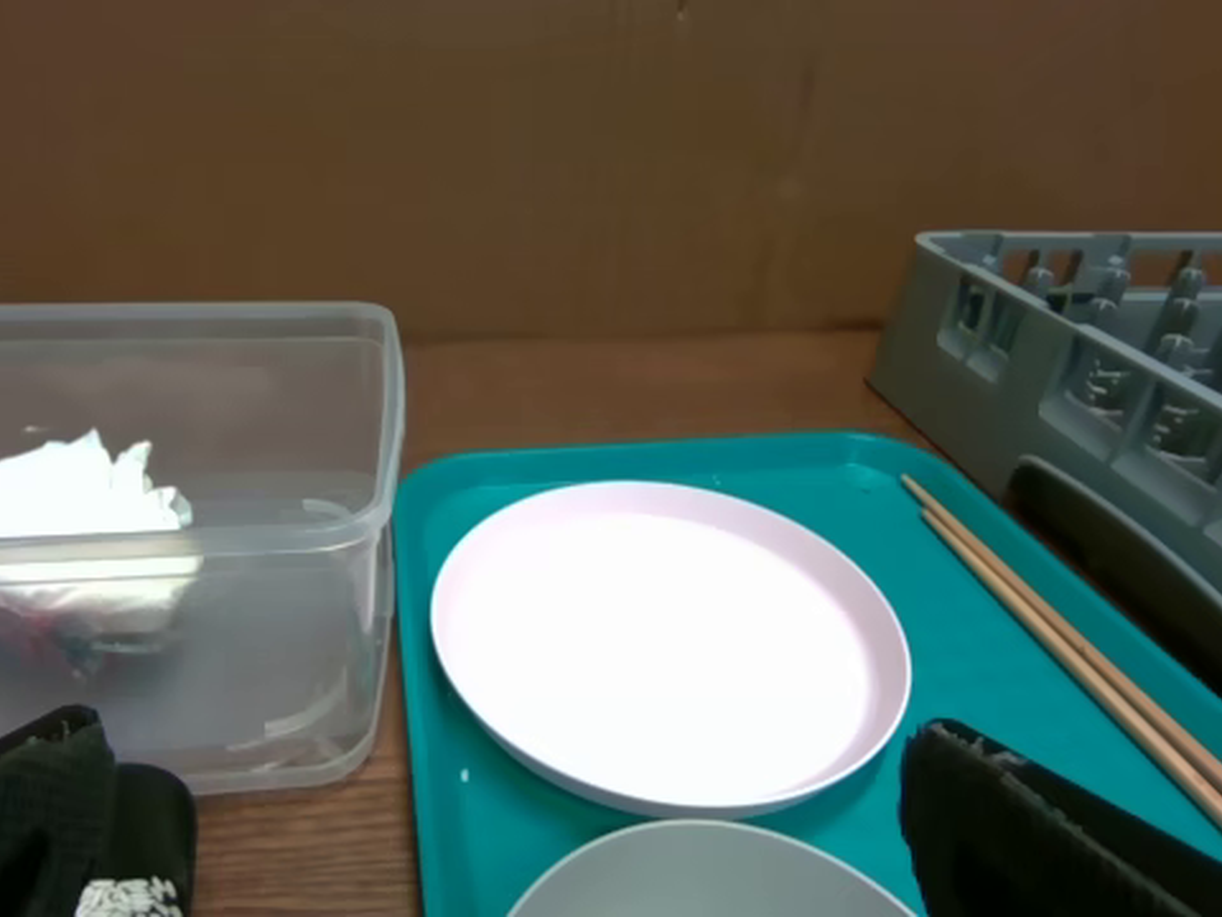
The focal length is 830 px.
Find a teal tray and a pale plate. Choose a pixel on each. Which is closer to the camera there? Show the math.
Teal tray: pixel (500, 824), depth ≈ 27.0 cm
Pale plate: pixel (670, 640), depth ≈ 34.1 cm
Compare the depths: 27.0 < 34.1
Closer: teal tray
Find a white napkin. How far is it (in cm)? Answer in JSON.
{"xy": [54, 492], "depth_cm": 32.6}
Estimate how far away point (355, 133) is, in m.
0.535
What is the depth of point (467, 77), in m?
0.527
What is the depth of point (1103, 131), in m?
0.610
